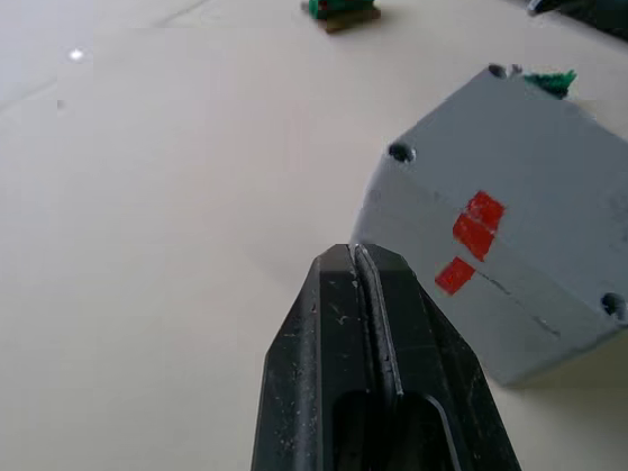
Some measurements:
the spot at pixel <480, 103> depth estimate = 14.8 cm
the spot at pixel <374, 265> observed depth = 7.9 cm
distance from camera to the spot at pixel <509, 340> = 13.7 cm
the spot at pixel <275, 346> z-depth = 6.7 cm
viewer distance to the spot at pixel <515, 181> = 13.0 cm
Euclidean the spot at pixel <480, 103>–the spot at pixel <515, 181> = 3.4 cm
